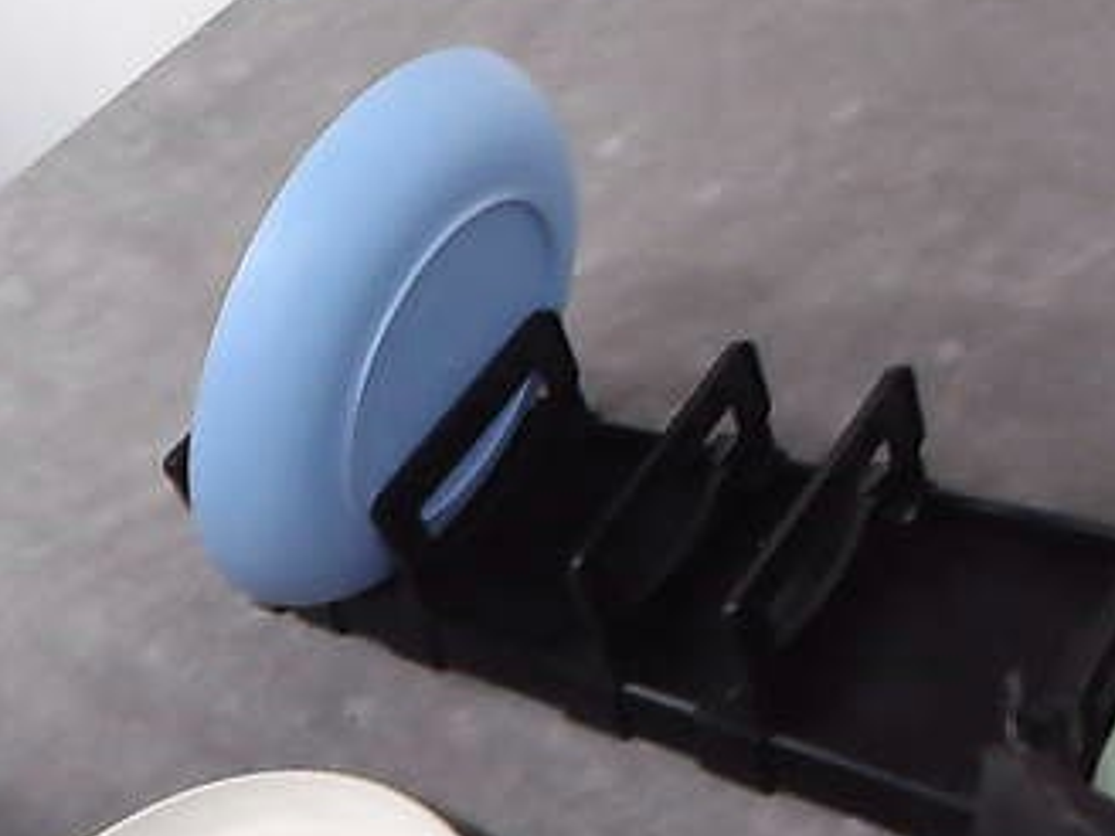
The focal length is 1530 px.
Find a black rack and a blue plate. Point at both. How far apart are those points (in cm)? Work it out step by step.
Black rack: pixel (824, 627), depth ≈ 47.9 cm
Blue plate: pixel (409, 242), depth ≈ 45.0 cm
Gap in the image plane ≈ 17.3 cm
Depth gap = 47.9 − 45.0 = 2.9 cm
Distance = √(gap in the image plane² + depth gap²) = √(17.3² + 2.9²) = 17.5 cm
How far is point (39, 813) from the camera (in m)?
0.561
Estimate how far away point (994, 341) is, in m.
0.559
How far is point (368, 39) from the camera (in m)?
0.962
